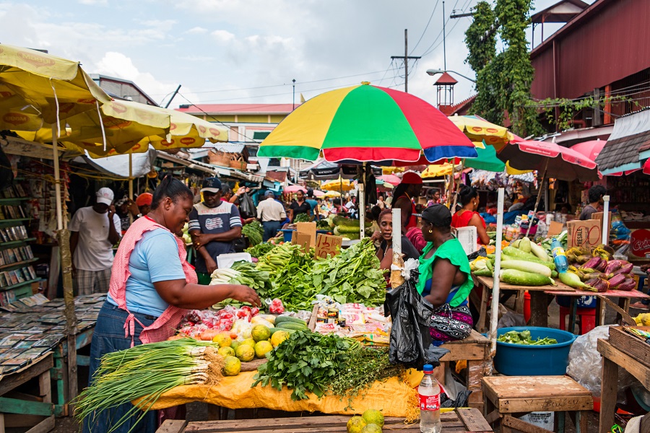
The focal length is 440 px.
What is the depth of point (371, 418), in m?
2.566
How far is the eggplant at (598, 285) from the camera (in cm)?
538.9
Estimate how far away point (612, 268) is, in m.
5.727
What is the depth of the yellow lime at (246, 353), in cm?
312.3
